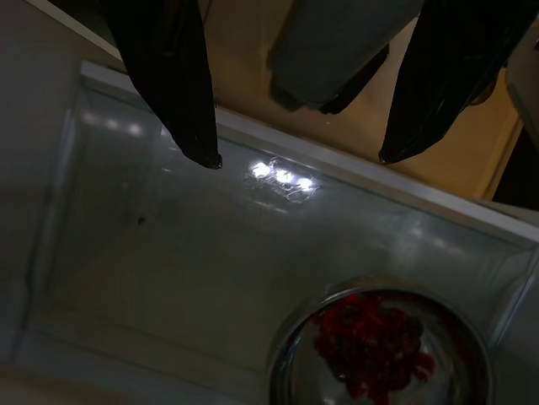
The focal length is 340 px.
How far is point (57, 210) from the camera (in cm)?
31.8
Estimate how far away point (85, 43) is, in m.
0.278
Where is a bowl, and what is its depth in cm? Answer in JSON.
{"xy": [379, 347], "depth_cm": 30.9}
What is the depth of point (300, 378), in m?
0.290
